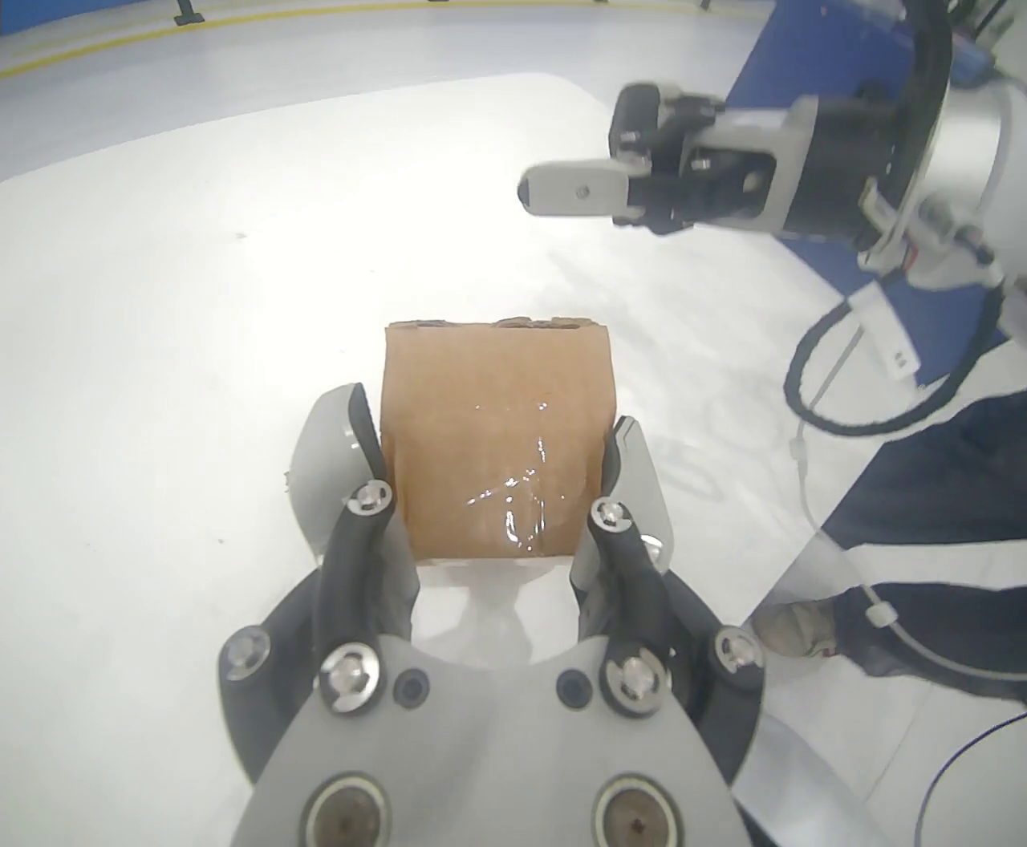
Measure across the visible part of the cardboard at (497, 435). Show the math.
Real size ≈ 7.7 cm
Opposite edges: (495, 324), (501, 556)
Size in pixels = √((501 − 495)² + (556 − 324)²) = 232 px
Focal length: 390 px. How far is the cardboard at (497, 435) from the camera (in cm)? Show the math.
Distance = focal length × real size / size in pixels = 390 × 7.7 / 232 = 12.9 cm
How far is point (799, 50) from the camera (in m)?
0.361
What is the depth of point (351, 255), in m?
0.297
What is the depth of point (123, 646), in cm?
16.6
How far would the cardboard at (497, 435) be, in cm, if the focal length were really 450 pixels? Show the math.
Distance = focal length × real size / size in pixels = 450 × 7.7 / 232 = 14.9 cm
